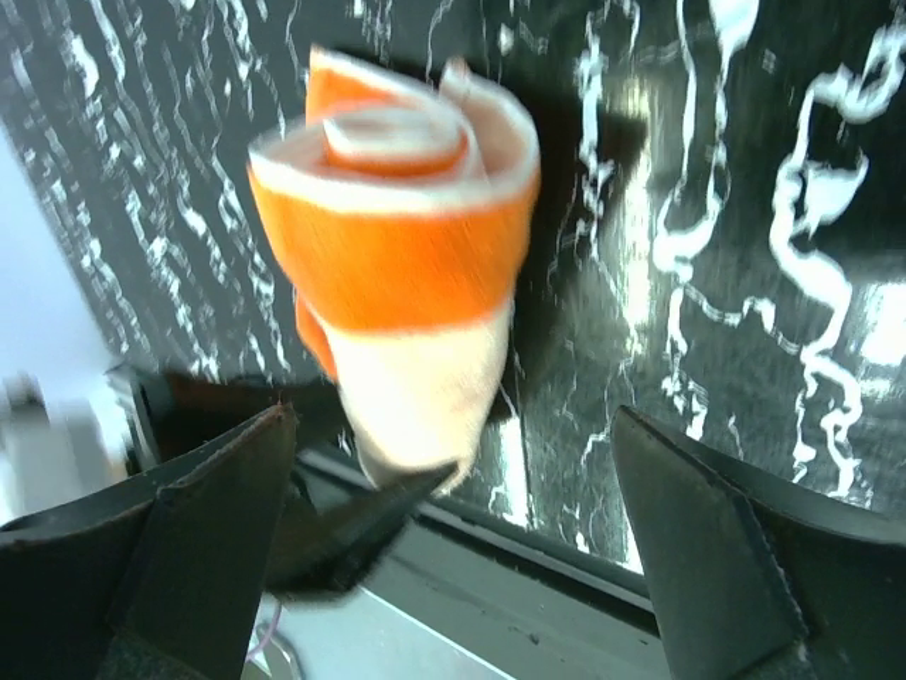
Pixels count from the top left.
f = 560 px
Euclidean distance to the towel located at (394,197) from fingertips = 7cm
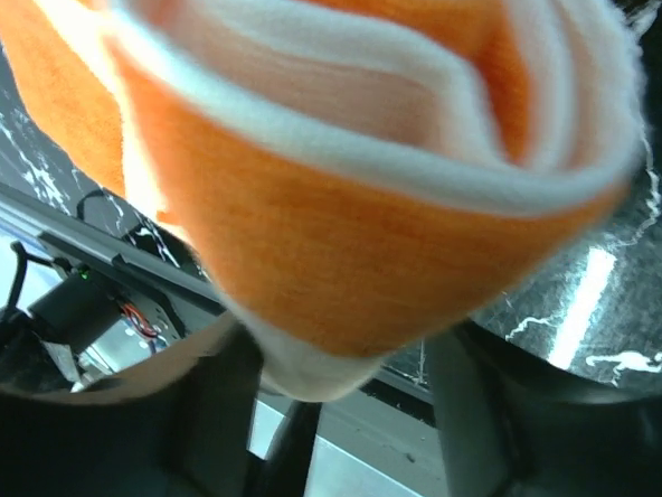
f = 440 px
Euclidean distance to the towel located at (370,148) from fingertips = 8cm
